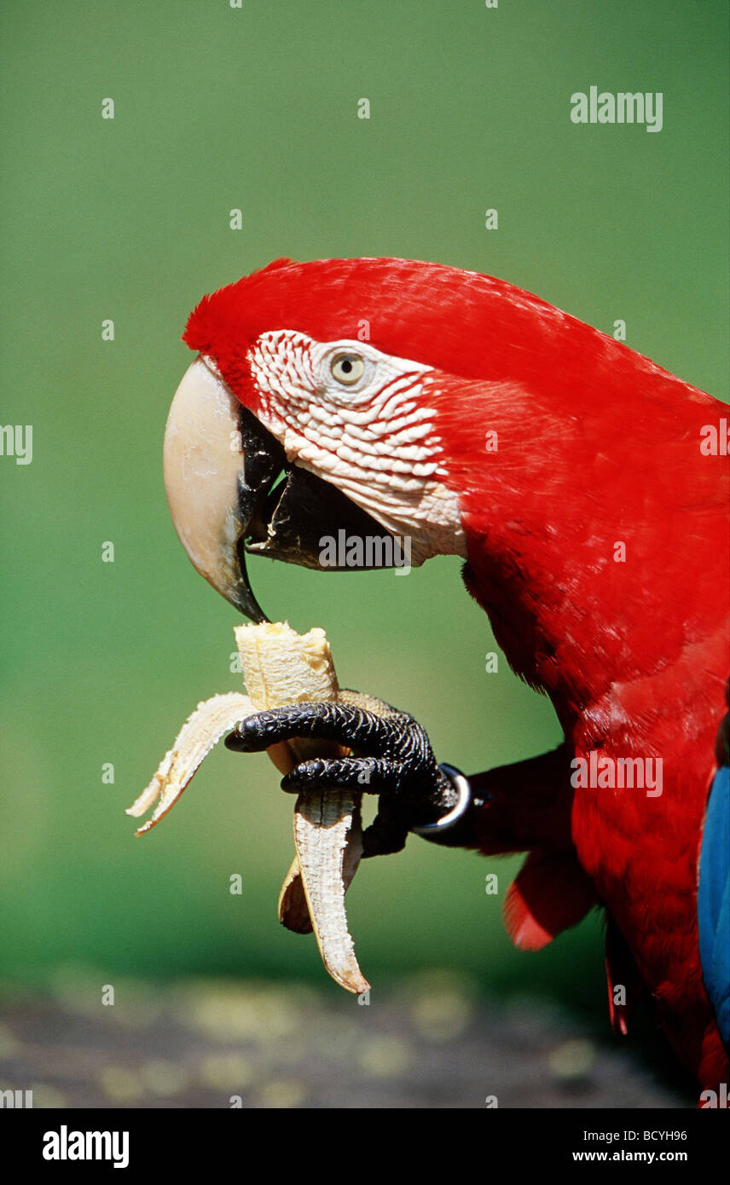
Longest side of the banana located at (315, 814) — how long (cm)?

around 12.5 centimeters

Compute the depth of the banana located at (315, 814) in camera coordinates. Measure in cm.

around 46.8 centimeters

